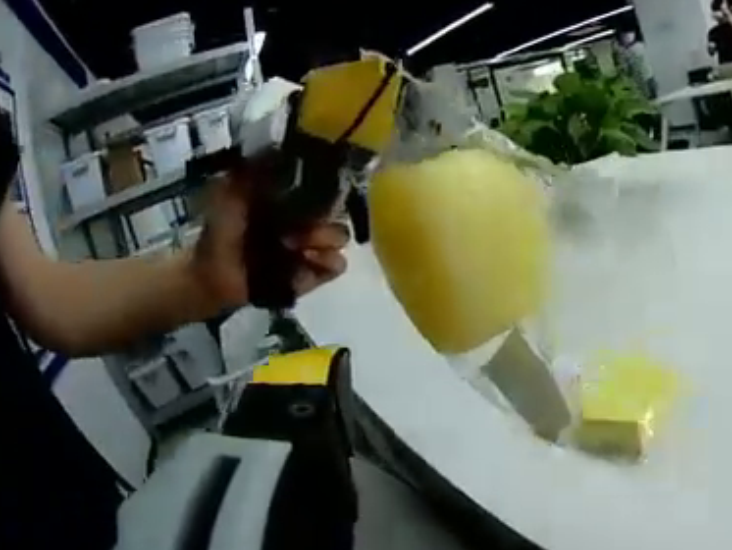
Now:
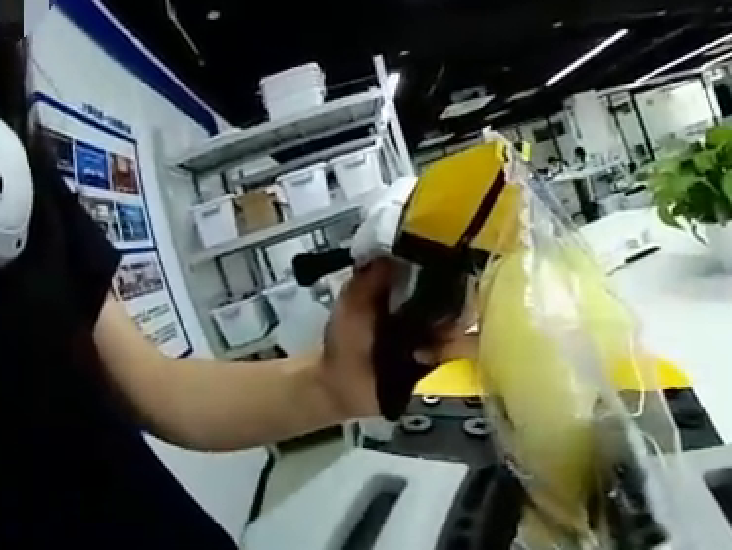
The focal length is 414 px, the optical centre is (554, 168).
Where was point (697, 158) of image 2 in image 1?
[545, 104]
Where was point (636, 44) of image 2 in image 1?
[501, 17]
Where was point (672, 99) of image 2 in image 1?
[531, 77]
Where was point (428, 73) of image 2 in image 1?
[293, 35]
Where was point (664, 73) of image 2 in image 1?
[526, 50]
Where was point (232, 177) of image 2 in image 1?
[98, 137]
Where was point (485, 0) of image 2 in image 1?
out of view
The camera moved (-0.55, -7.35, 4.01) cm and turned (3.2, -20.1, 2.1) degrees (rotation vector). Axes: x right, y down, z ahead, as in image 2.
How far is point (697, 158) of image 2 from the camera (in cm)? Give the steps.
Same point in image 1: (545, 104)
Lens distortion: small
With the camera's turn undone = (545, 104) rotated by (-3.2, 20.1, -2.1) degrees = (693, 122)
Disparity in y = 122 - 158 = -36 px
Pixels from centre = 122 - 168 = -46 px
Depth = (focal length × move down - pixels from centre × move ahead) / disparity = (414 × (-7.35) - (-46) × 4.01) / (-36) = (-3042.9 - (-184.46)) / (-36) = -2858.44 / (-36) = 79.4 cm
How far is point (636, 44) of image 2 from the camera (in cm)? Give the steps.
Same point in image 1: (501, 17)
Lens distortion: too large to triangulate
Depth by eye ≈ 536.4 cm
